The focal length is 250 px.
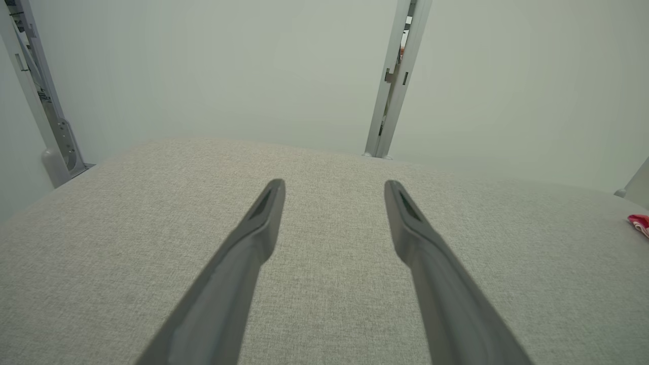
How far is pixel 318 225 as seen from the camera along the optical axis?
28.3 centimetres

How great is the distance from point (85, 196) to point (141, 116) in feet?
1.951

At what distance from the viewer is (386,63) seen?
26.95 inches

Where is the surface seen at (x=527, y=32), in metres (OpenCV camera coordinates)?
(0.540, -0.376, 0.634)

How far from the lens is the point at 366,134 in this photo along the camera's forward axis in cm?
78.8

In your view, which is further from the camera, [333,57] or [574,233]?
[333,57]

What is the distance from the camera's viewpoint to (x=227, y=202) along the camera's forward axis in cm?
30.1

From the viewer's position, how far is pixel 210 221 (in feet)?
0.886

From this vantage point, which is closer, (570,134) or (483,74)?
(483,74)

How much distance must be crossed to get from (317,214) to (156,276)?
169 mm

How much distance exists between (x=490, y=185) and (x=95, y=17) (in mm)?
1043

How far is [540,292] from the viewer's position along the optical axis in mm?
240

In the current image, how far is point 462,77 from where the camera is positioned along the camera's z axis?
0.694 meters

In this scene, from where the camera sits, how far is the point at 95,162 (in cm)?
84.5

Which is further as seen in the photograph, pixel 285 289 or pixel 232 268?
pixel 285 289

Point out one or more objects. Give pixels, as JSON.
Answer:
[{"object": "garment", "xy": [639, 222]}]

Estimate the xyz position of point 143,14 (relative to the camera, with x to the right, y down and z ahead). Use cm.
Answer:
(-48.2, -42.2, 63.1)

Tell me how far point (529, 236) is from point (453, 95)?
20.61 inches
